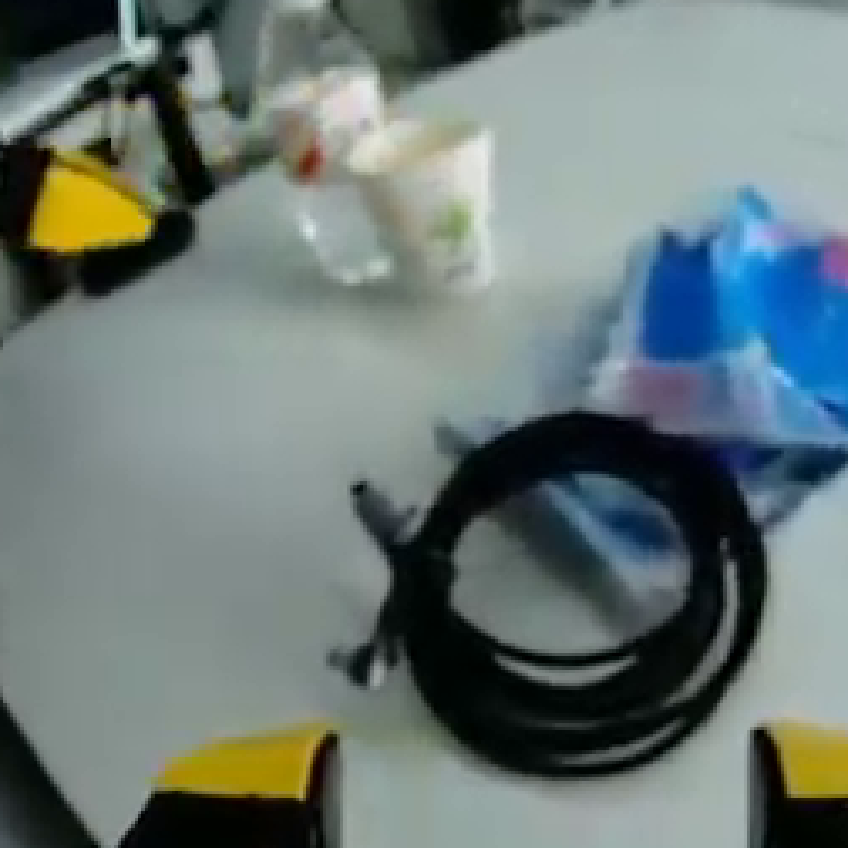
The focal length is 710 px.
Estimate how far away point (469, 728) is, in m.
0.178
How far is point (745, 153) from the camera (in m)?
0.461
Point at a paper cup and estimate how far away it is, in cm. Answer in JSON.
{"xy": [425, 173], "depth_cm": 30.7}
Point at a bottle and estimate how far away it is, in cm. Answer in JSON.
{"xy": [321, 89], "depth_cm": 31.6}
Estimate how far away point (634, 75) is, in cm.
63.1
